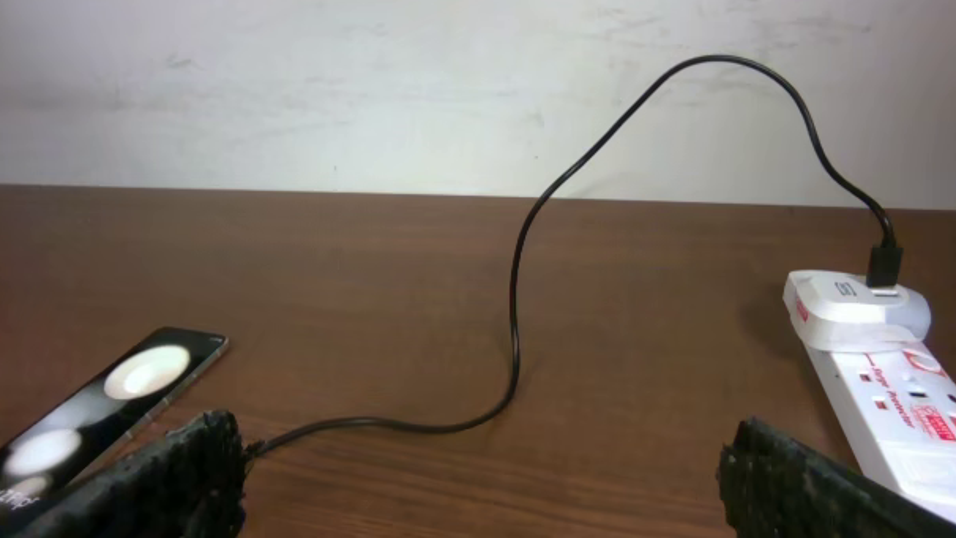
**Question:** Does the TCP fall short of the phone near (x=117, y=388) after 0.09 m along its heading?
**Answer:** yes

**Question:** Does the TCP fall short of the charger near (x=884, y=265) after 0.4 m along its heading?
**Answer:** no

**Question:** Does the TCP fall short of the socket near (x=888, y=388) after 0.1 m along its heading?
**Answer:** yes

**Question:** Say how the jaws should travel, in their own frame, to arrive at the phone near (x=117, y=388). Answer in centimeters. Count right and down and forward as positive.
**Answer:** [-26.4, 16.5, 21.2]

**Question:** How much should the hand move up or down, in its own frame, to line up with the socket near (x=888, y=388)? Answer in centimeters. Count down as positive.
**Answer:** 12.2

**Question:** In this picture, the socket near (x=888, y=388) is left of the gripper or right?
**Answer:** right

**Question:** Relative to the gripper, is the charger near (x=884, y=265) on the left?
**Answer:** no

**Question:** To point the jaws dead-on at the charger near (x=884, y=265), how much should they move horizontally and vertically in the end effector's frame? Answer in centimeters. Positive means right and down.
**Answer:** [24.4, 6.7]

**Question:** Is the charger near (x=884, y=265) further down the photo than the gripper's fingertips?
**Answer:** no

